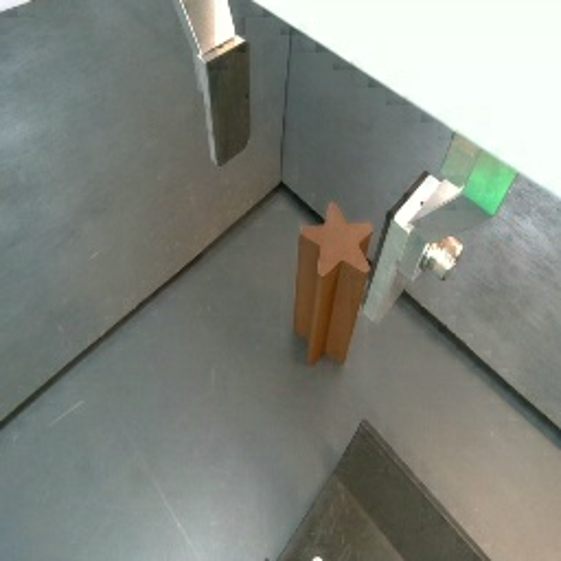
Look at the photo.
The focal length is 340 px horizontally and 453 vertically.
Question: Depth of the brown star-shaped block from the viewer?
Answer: The depth is 23.6 centimetres.

